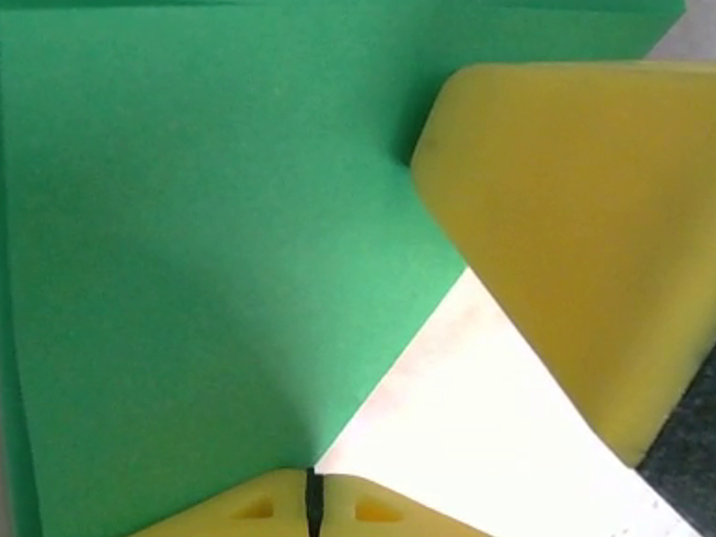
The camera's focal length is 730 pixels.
the surface at (x=596, y=12) minus the surface at (x=123, y=157) depth (inches): 1.3
spatial distance the paper located at (x=194, y=168) to the surface at (x=123, y=157) (inches): 0.3
depth at the paper located at (x=194, y=168) (inches): 2.7
the surface at (x=393, y=117) camera range (inches): 3.2
